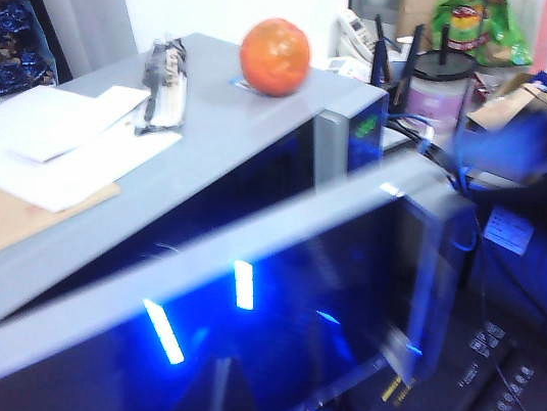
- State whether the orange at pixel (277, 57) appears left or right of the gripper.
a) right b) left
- a)
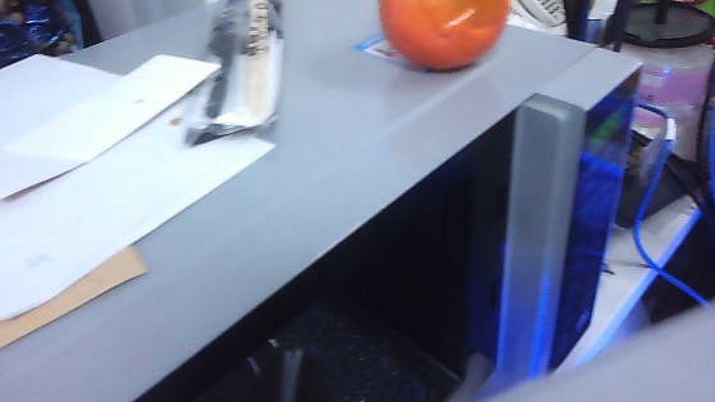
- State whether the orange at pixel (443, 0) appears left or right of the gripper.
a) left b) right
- b)
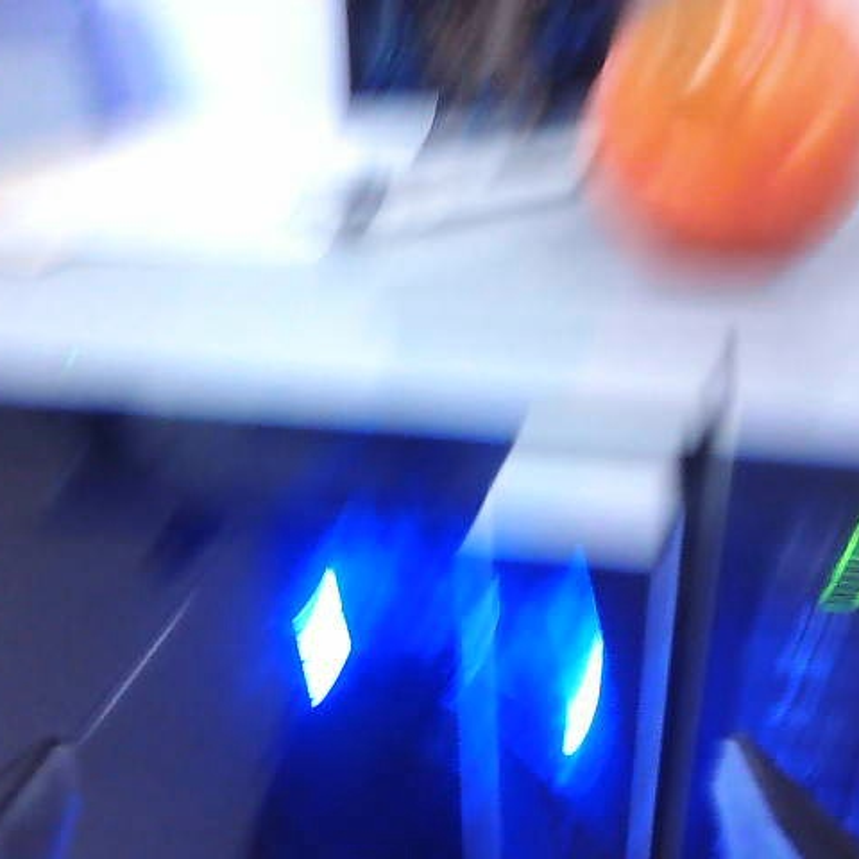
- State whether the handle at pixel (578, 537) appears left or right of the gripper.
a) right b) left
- a)
